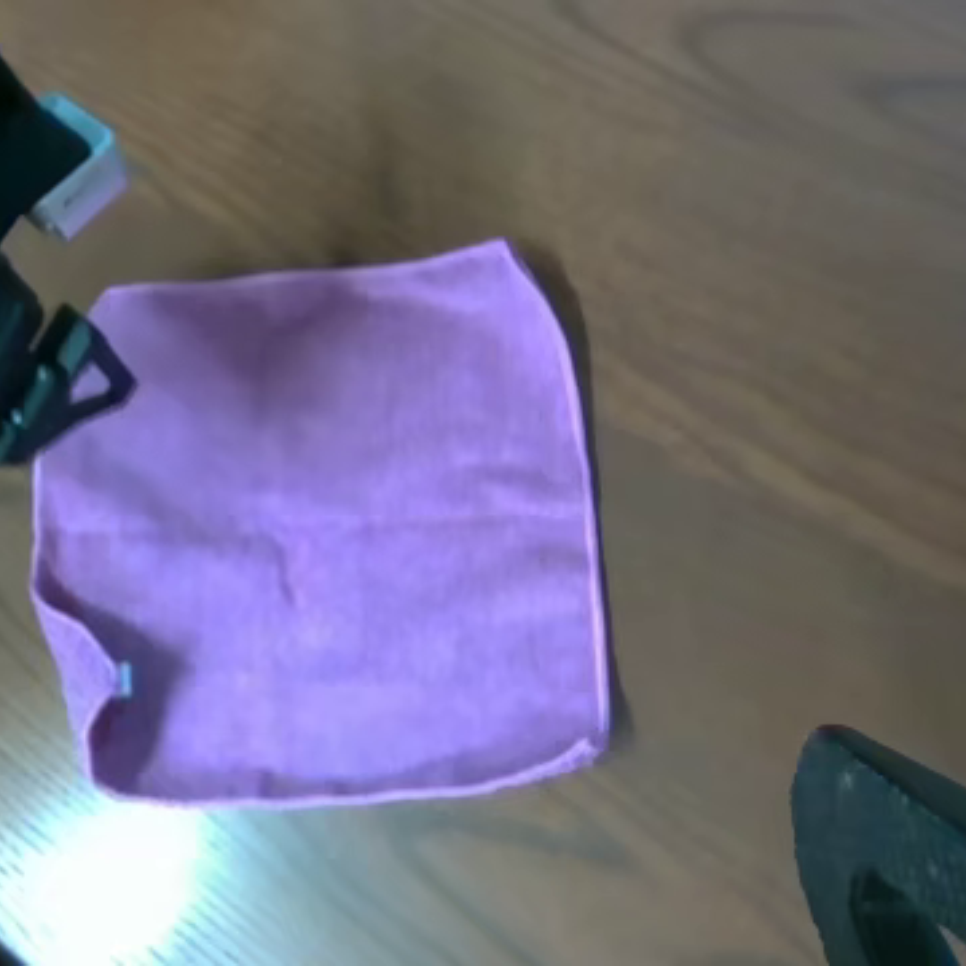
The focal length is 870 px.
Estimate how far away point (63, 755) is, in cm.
45.1
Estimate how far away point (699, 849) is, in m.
0.386
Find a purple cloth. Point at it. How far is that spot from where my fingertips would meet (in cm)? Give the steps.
Where the fingertips would meet: pixel (357, 799), depth ~ 9.5 cm
Purple cloth: pixel (317, 554), depth ~ 45.7 cm
Ahead = object depth - fingertip depth = 45.7 - 9.5 = 36.2 cm
Right of the fingertips ~ -2.2 cm
Down from the fingertips ~ 0.4 cm
Distance = sqrt(ahead**2 + right**2 + down**2) = sqrt(36.2**2 + (-2.2)**2 + 0.4**2) = 36.3 cm
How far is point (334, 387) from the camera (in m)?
0.483
